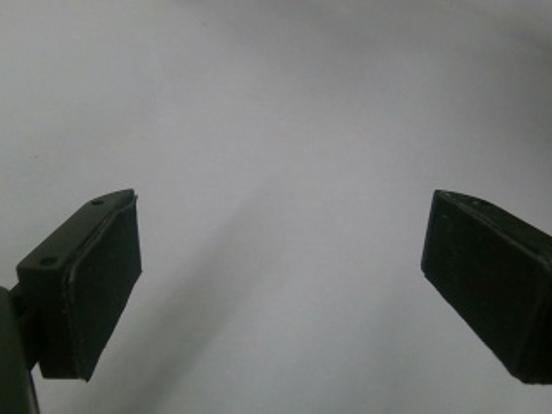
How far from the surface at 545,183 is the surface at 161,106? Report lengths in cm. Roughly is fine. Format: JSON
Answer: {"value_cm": 23}
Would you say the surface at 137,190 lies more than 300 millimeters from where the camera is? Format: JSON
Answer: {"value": false}
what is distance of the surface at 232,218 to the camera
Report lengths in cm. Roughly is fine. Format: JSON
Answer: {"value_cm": 17}
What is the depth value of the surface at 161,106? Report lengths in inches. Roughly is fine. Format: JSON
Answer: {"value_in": 7}
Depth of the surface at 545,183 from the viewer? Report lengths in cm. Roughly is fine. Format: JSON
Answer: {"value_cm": 24}
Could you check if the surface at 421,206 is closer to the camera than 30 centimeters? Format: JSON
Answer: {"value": true}
